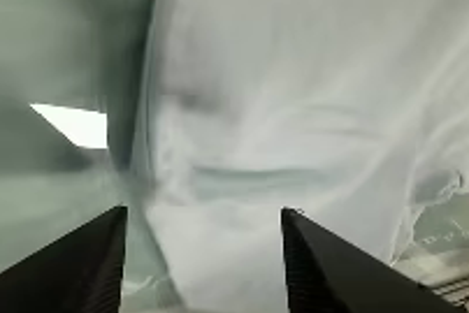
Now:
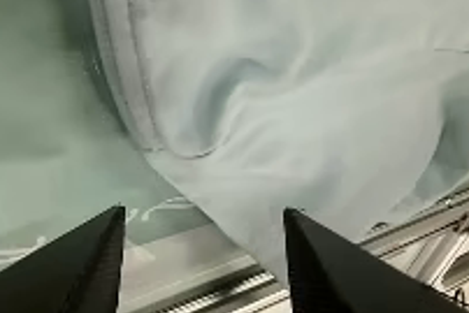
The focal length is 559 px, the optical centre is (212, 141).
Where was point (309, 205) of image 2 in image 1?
[276, 291]
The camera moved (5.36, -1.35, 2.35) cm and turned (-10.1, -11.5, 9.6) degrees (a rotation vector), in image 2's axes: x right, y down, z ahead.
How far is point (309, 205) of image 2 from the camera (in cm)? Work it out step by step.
Same point in image 1: (276, 291)
Lens distortion: small
Corrected for the turn = (276, 291) rotated by (10.1, 11.5, -9.6) degrees = (407, 171)
Shift in x = 407 − 309 = 98 px
Pixels from centre = 407 − 212 = 195 px
Depth = (focal length × move right − pixels from centre × move ahead) ÷ shift = (559 × 5.36 − 195 × 2.35) ÷ 98 = (2996.24 − 458.25) ÷ 98 = 2537.99 ÷ 98 = 25.9 cm
